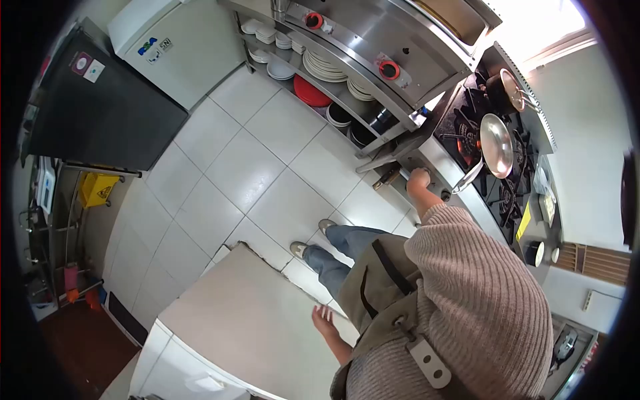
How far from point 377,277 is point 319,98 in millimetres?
898

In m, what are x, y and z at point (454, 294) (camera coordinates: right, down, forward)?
(0.124, 0.092, 0.150)

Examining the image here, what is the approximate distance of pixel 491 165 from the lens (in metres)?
0.504

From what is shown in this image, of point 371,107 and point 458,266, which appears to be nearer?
point 458,266

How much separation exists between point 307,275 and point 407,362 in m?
1.358

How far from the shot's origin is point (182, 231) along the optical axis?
1.139 m

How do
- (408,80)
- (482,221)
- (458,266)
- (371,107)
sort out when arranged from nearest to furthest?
1. (458,266)
2. (408,80)
3. (482,221)
4. (371,107)

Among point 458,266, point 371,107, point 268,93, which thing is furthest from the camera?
point 268,93

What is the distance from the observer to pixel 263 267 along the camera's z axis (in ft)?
3.900

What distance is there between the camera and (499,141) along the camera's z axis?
487mm

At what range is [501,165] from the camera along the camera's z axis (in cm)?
47.0

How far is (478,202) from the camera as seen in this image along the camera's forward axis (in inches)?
20.80

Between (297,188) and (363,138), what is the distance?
499 millimetres

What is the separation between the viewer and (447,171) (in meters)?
0.515

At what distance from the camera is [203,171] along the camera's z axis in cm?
113.1

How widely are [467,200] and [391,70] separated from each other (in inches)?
18.01

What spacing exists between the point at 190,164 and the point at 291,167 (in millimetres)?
681

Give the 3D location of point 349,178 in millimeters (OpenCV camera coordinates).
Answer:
(157, -127, 1286)

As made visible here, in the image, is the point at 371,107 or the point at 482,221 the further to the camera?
the point at 371,107

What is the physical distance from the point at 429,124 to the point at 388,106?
14.5cm

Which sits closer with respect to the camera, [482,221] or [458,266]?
[458,266]

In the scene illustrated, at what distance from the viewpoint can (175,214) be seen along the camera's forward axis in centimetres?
112.6

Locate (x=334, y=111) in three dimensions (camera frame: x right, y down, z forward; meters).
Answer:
(0.054, -0.457, 1.010)
